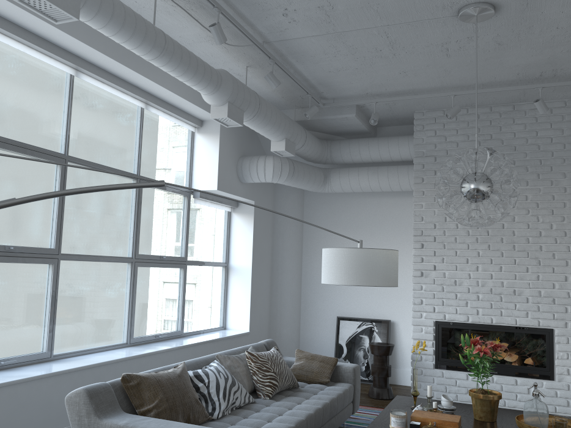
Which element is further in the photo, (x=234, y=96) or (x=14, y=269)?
(x=14, y=269)

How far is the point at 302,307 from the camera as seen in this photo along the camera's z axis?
7179 mm

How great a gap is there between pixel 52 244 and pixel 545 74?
45.3ft

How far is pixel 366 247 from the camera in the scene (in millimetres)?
6945

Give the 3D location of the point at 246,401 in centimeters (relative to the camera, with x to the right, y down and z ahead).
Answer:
(-27, 128, 368)

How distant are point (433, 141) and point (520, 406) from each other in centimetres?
294

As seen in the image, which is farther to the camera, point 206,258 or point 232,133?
point 206,258

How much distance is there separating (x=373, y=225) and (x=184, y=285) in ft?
8.44

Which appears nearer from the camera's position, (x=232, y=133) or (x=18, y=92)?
(x=232, y=133)

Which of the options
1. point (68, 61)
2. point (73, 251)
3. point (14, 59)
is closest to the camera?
point (68, 61)

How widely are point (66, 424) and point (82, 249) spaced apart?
60.9 feet

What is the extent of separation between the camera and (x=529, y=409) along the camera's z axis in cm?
336

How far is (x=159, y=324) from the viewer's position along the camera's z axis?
122 feet

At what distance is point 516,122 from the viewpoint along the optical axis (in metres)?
5.88

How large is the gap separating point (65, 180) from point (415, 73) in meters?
3.27

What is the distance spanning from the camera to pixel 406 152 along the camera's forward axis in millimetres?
6422

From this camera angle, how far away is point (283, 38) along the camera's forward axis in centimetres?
446

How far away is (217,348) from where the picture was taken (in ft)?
18.8

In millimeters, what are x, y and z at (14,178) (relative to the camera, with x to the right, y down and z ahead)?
(-9632, -1248, 19094)

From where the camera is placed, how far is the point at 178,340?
17.9ft

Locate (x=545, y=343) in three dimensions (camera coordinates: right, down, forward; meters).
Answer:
(2.64, 1.32, 5.56)

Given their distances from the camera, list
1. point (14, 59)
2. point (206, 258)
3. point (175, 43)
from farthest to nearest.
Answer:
point (206, 258) > point (14, 59) > point (175, 43)

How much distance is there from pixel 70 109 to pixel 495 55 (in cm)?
356
